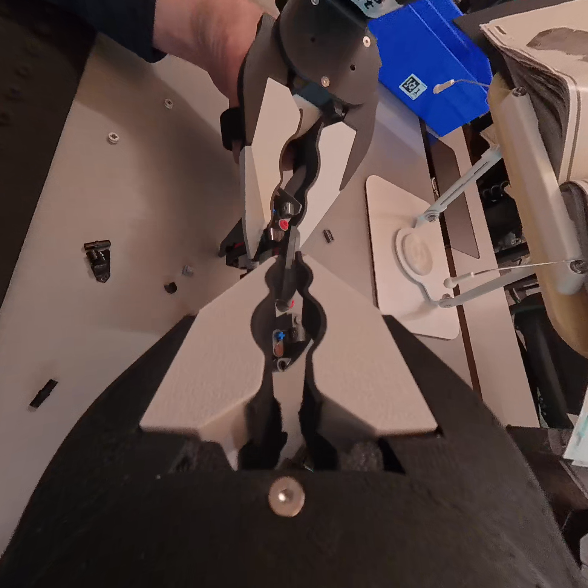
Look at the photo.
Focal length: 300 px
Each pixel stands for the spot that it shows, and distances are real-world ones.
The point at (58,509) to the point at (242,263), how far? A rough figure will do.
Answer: Approximately 7 inches.
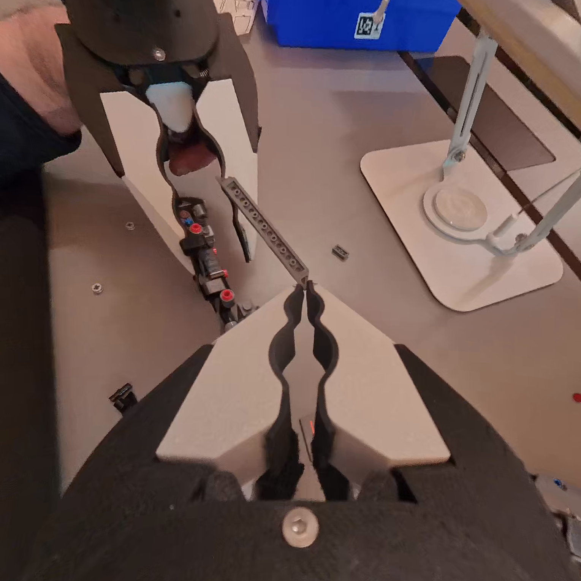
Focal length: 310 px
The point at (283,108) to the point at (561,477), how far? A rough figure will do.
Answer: Approximately 19 inches.
